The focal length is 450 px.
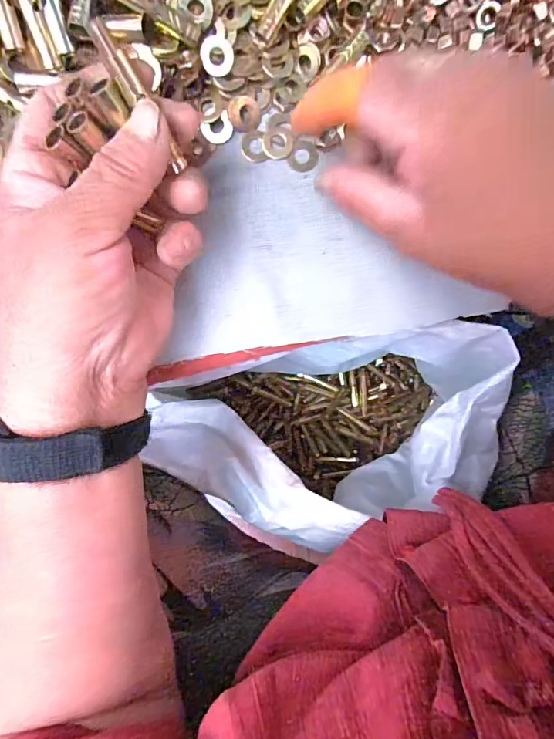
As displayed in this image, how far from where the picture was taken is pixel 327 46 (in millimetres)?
235

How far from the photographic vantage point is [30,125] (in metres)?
0.179

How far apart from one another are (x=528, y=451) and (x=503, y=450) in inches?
1.16

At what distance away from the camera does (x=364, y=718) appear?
0.200 m

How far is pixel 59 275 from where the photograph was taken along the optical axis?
0.534ft

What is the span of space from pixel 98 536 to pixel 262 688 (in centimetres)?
10.2

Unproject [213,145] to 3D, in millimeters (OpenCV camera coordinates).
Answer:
(-34, -121, 245)

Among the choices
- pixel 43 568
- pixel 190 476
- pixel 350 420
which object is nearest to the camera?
pixel 43 568

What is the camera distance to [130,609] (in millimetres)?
230

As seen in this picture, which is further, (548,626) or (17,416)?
(548,626)

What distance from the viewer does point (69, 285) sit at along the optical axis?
0.164 metres

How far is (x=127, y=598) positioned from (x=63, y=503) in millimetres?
68

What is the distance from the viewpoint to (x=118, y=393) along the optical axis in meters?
0.196

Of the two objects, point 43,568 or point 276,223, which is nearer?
point 43,568

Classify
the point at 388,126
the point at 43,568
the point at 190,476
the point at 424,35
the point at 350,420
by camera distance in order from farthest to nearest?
the point at 350,420
the point at 190,476
the point at 424,35
the point at 43,568
the point at 388,126

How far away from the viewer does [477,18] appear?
0.234 meters

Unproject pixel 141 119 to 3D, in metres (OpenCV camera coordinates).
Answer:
(-0.052, -0.095, 0.173)

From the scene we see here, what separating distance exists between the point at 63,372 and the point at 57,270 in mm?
38

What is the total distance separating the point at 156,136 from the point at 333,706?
0.256 meters

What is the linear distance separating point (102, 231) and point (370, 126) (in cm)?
10.9

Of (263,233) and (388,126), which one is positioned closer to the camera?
(388,126)

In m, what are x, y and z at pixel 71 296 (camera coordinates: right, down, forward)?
(-0.075, -0.027, 0.166)

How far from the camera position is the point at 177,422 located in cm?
45.4
